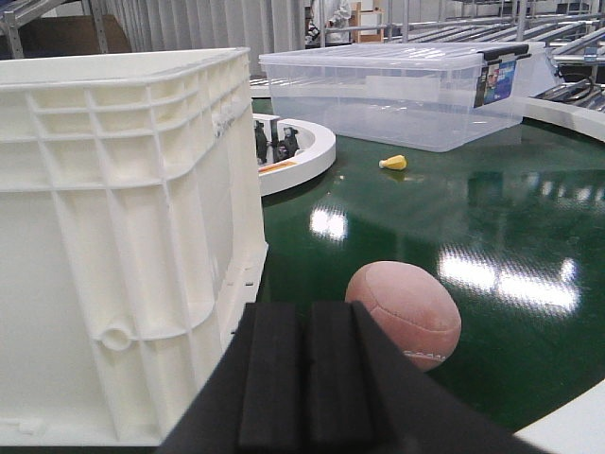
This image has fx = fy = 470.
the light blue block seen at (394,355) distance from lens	not in the image
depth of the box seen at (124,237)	23.5 cm
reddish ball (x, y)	(408,310)
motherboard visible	no
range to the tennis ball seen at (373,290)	not found
